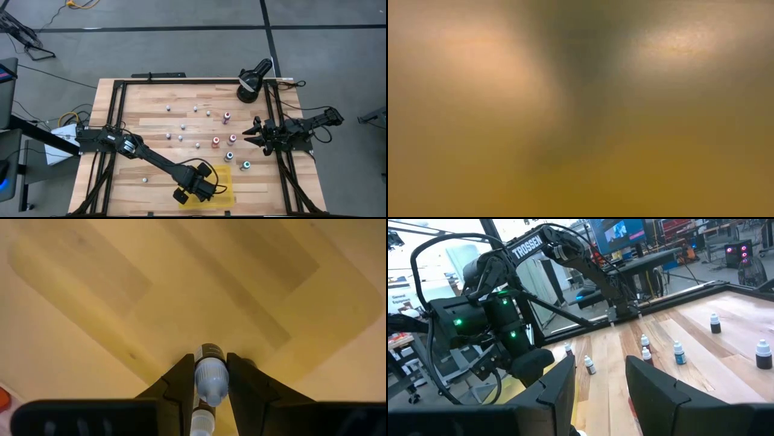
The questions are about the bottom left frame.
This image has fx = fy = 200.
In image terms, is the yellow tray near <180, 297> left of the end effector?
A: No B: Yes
B
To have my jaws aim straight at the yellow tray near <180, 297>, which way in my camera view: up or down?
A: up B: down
A
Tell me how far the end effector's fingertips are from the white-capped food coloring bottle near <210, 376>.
0.021m
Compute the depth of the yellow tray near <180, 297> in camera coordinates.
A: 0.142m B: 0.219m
A
